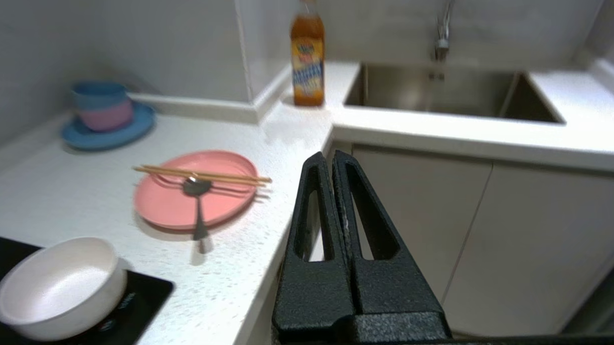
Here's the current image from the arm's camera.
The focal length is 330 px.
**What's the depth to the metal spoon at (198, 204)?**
50.5 cm

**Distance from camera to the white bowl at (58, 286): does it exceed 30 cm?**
yes

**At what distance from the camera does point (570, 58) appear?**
105.6 cm

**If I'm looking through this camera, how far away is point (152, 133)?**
74.4 cm

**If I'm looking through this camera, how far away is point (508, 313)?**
99.4 cm

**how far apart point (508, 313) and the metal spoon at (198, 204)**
99.8 cm

